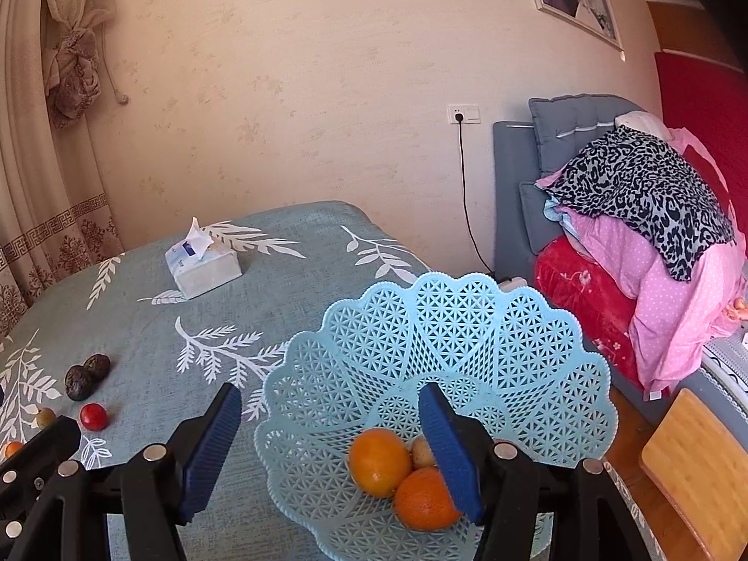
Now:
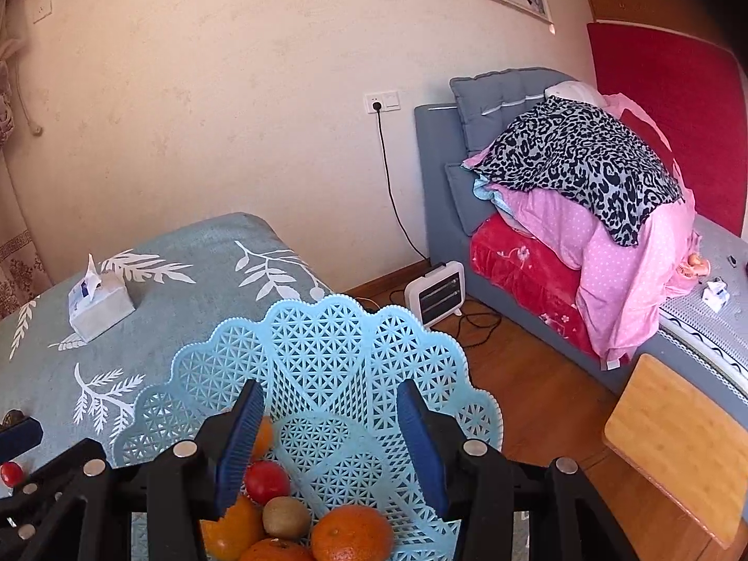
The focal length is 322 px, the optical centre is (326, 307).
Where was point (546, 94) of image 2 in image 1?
[616, 122]
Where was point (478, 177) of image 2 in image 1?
[549, 198]
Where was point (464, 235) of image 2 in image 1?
[531, 253]
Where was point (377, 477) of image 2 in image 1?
[502, 426]
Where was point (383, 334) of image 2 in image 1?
[513, 309]
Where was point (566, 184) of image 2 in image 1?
[631, 214]
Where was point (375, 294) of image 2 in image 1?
hidden
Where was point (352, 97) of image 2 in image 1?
[436, 107]
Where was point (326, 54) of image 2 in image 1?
[414, 61]
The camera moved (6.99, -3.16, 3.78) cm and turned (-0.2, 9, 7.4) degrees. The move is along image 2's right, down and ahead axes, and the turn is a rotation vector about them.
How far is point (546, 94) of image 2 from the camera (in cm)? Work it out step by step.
Same point in image 1: (616, 122)
Lens distortion: too large to triangulate
Estimated depth ≈ 116.1 cm
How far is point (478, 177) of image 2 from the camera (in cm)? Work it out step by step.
Same point in image 1: (549, 198)
Lens distortion: too large to triangulate
Estimated depth ≈ 117.8 cm
